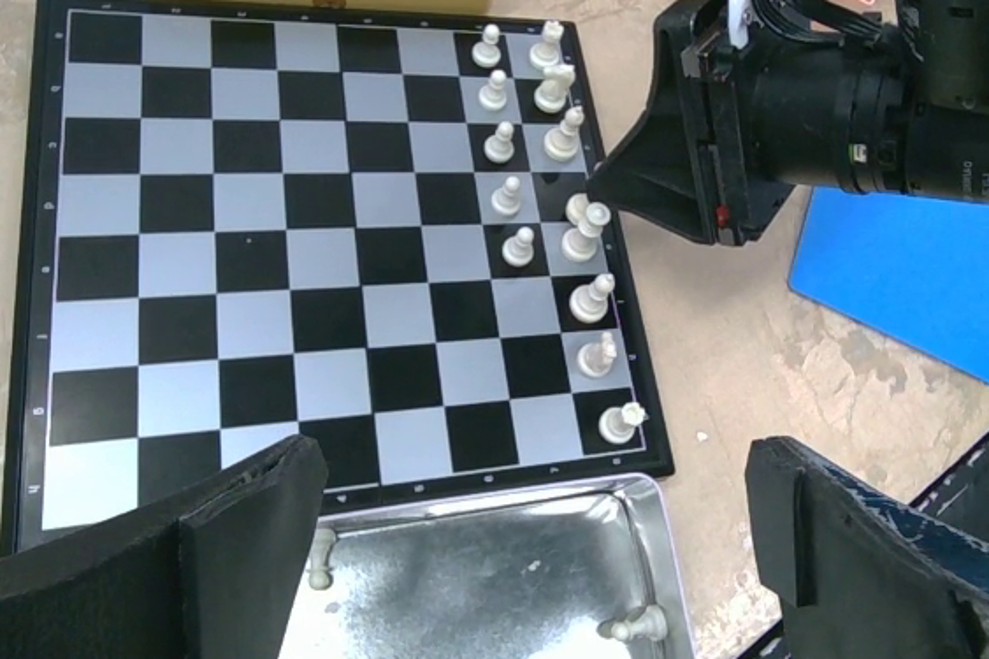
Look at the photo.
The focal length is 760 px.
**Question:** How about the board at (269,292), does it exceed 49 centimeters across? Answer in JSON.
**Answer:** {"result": false}

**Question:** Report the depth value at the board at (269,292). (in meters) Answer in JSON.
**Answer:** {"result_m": 0.349}

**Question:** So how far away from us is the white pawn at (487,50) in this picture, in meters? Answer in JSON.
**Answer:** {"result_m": 0.427}

